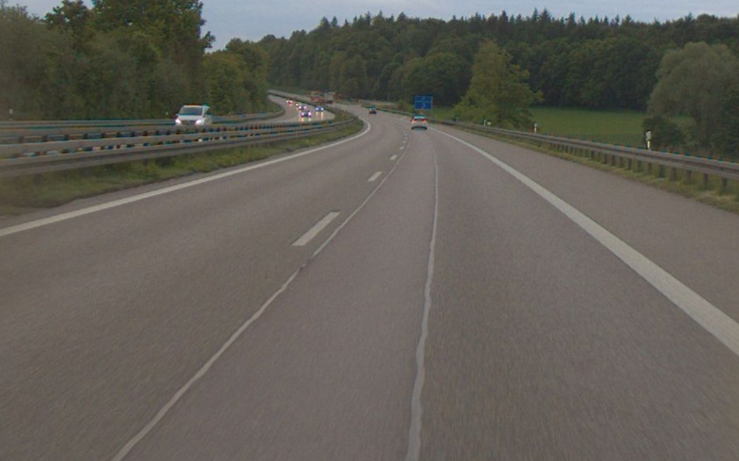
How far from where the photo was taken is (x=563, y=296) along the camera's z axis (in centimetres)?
1212

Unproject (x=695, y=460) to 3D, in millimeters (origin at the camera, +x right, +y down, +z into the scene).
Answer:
(1464, 986, 6330)

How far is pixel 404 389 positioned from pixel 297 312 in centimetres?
318

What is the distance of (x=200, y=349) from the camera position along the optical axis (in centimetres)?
934

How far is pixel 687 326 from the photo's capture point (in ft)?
34.0

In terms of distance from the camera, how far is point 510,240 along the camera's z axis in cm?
1736

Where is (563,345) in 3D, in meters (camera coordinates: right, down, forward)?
(1.30, 0.73, 9.43)

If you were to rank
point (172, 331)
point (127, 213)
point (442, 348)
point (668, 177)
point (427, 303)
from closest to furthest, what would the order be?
point (442, 348), point (172, 331), point (427, 303), point (127, 213), point (668, 177)

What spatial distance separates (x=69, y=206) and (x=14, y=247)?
7603mm

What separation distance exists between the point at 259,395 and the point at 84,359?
5.13 feet

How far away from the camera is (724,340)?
9637 mm

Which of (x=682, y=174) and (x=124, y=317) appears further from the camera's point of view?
(x=682, y=174)

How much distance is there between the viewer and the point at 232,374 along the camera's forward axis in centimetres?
842

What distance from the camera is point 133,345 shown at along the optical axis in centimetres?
954

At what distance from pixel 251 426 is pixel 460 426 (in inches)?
40.3

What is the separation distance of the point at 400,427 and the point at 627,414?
122cm

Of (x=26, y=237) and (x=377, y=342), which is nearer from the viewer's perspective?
(x=377, y=342)

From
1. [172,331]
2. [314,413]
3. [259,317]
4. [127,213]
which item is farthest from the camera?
[127,213]

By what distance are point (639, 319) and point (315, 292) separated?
2.95 meters

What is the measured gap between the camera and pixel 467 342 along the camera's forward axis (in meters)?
9.60

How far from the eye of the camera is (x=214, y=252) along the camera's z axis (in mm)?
15798

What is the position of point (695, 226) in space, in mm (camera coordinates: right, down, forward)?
(4655, -44, 19918)

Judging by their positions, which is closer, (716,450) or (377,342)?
(716,450)
